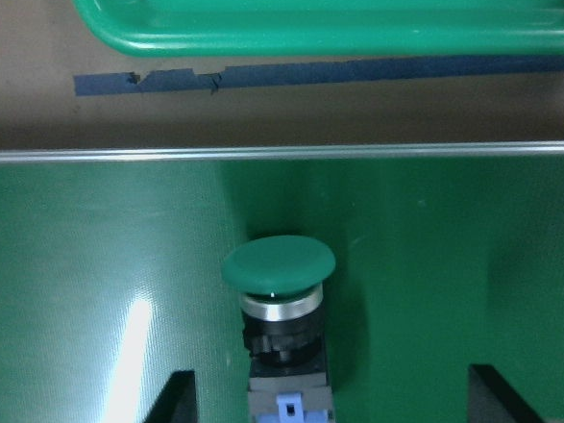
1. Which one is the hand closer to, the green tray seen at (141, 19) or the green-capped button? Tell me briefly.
Should be the green-capped button.
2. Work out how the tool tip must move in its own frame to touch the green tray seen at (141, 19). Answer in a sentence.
Go 3.2 inches to the left, 5.6 inches up and 1.9 inches forward.
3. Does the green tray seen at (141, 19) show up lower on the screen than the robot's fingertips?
No.
